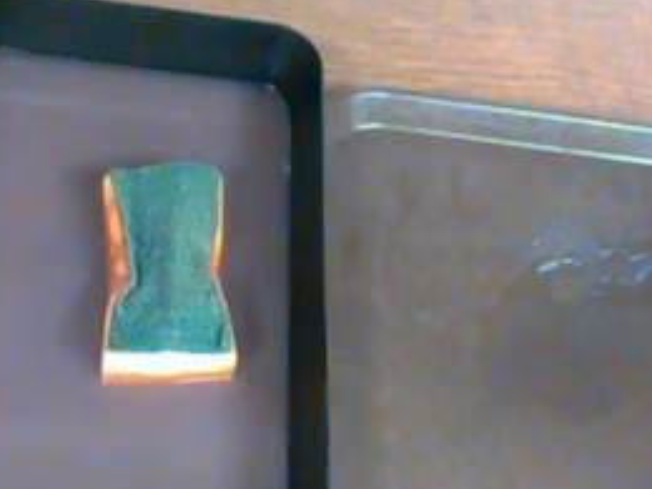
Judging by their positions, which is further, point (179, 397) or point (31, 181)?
point (31, 181)

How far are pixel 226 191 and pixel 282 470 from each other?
5.39 inches

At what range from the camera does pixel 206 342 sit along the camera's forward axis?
1.057ft

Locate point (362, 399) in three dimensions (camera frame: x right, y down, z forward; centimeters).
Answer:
(1.5, 6.8, 35.8)

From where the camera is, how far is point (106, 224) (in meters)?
0.353

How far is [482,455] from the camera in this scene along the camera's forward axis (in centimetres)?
36.0

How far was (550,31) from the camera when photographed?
20.54 inches

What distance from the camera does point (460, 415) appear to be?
36.7 centimetres

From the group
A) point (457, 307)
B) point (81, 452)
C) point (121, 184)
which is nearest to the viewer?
point (81, 452)

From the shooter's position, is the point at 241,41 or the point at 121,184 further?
the point at 241,41

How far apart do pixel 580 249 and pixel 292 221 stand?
150 millimetres

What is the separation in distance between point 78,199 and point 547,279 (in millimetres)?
231

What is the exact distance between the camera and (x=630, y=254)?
0.441 metres

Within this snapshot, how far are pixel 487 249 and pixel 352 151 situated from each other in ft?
0.275

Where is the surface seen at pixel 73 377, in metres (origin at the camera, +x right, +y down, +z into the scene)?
(-0.105, 0.055, 0.327)

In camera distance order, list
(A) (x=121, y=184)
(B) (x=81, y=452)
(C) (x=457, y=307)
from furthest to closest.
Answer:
(C) (x=457, y=307), (A) (x=121, y=184), (B) (x=81, y=452)

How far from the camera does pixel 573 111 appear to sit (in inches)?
19.26

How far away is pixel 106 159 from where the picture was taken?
385 mm

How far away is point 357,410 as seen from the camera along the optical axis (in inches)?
13.96

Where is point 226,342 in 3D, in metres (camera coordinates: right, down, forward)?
(-0.041, 0.040, 0.326)

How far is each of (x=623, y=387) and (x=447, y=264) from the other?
9.8cm

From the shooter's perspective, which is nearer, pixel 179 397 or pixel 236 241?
pixel 179 397

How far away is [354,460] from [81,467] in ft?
0.371
